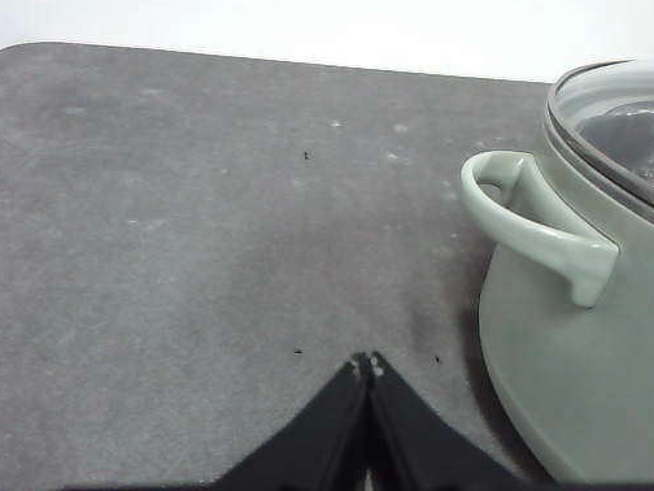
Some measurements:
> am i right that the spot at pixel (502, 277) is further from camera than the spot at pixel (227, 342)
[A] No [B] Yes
[A]
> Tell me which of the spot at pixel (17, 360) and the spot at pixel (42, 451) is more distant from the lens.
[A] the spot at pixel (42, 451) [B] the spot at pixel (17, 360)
[B]
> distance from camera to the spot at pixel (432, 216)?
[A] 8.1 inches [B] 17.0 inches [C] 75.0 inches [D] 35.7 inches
[B]
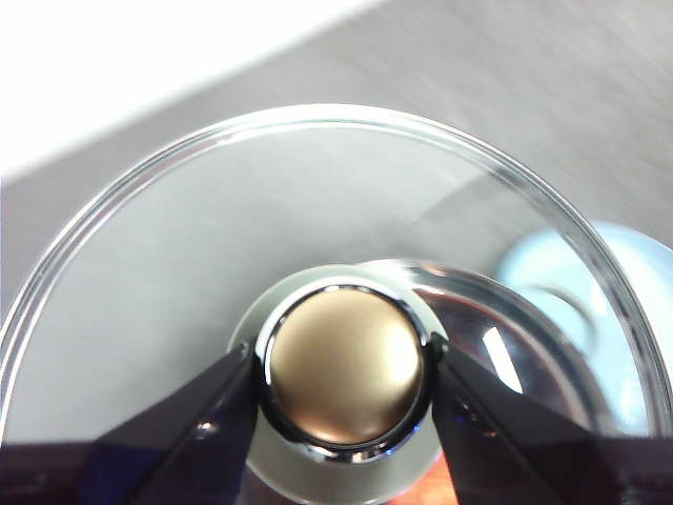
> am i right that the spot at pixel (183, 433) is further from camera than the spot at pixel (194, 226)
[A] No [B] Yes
[A]
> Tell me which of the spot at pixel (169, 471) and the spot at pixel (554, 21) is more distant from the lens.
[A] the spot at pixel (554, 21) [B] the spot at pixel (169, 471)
[A]
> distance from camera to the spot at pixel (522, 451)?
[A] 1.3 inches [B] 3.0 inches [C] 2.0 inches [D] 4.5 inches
[B]
